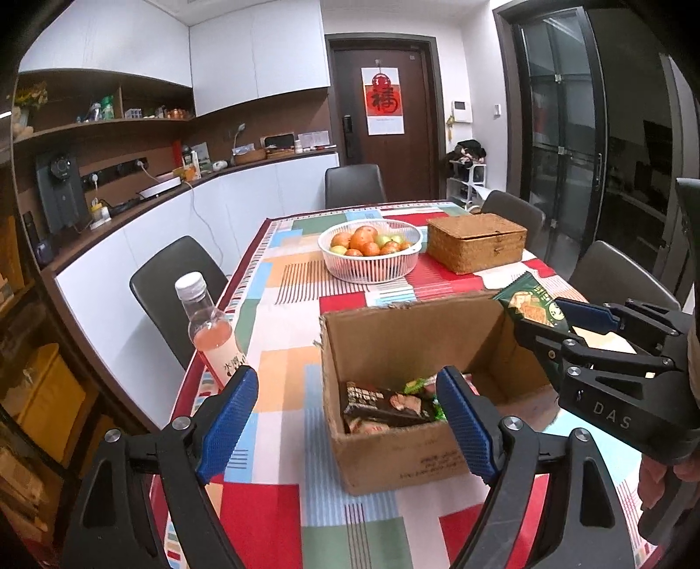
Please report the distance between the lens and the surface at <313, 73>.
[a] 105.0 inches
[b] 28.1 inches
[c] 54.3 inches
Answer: [c] 54.3 inches
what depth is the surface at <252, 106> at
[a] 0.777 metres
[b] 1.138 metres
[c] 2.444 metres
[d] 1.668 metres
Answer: [d] 1.668 metres
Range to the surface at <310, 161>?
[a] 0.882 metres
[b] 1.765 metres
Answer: [b] 1.765 metres
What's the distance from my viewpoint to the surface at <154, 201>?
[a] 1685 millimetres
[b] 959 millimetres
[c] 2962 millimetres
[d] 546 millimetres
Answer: [b] 959 millimetres
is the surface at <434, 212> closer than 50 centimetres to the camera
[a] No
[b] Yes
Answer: [a] No
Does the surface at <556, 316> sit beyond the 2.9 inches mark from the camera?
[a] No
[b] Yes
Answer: [b] Yes
